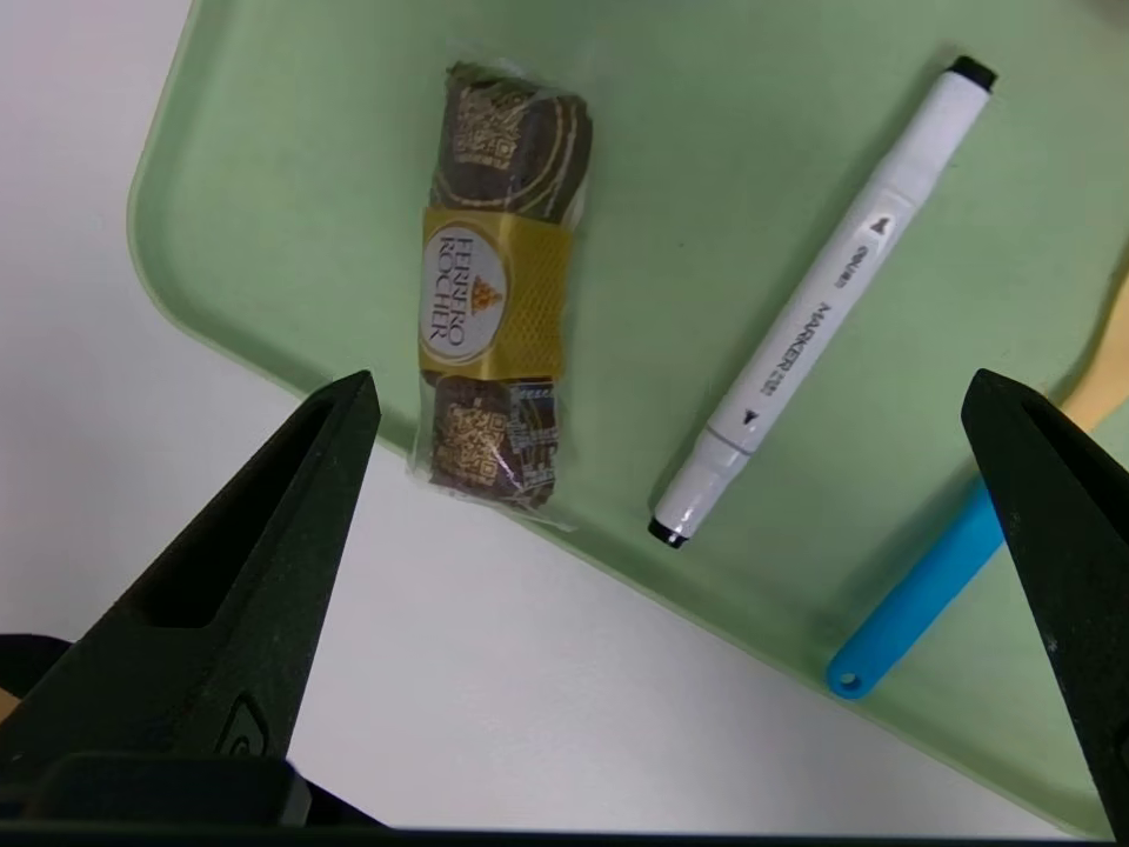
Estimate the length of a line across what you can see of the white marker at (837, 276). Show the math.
Physical span ≈ 15.2 cm
Edges: (660, 539), (981, 66)
Span in pixels = √((981 - 660)² + (539 - 66)²) = 572 px
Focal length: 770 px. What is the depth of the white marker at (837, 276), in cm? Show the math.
Depth = focal length × physical span / span in pixels = 770 × 15.2 / 572 = 20.5 cm
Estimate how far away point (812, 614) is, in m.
0.241
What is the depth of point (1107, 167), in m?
0.203
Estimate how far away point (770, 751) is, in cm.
25.6
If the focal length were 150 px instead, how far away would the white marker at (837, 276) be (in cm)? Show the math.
Depth = focal length × physical span / span in pixels = 150 × 15.2 / 572 = 4.0 cm
